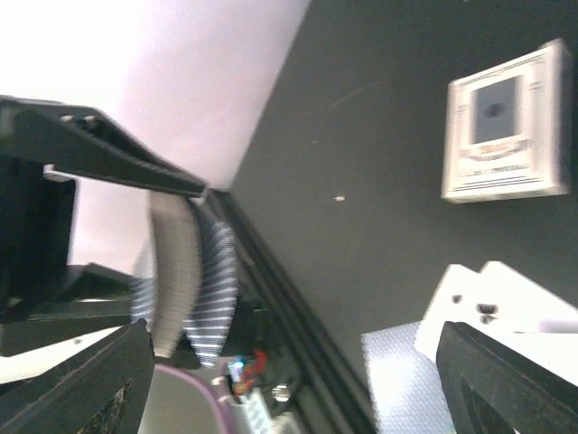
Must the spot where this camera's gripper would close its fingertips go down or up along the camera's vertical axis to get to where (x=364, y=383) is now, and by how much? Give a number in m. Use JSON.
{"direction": "down", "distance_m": 0.104}

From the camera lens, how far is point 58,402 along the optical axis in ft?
0.192

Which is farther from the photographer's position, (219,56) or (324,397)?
(219,56)

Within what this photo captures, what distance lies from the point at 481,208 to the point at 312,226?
0.184 m

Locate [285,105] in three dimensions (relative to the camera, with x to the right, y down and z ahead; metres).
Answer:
(0.001, -0.158, 0.496)

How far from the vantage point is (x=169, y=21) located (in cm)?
49.8

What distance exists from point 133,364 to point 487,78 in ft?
0.868

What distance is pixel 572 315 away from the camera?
189mm

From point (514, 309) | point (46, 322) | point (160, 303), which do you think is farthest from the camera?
point (514, 309)

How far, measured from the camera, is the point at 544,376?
62mm

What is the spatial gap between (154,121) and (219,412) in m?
0.437

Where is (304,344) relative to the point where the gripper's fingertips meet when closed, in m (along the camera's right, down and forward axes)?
(0.017, 0.094, 0.263)

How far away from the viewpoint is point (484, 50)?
0.263 meters

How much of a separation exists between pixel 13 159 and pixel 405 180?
10.40 inches

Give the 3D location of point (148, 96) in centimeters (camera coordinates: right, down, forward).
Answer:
(-20.9, -18.6, 53.6)

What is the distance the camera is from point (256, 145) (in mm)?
545

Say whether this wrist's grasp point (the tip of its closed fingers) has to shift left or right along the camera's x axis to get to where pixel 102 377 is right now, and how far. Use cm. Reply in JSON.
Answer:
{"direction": "left", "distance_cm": 4.0}

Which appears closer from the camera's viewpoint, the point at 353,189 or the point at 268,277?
the point at 353,189

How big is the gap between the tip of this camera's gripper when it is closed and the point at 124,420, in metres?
0.045

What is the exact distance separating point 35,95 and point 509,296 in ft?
1.922

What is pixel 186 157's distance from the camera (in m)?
0.609

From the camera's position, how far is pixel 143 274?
0.566ft

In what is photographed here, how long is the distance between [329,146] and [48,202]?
0.290 meters

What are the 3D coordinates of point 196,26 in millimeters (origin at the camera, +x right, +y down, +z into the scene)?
(-131, -281, 516)

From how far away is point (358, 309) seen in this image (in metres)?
0.313

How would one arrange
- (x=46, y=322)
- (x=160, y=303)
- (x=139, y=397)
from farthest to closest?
(x=46, y=322), (x=160, y=303), (x=139, y=397)
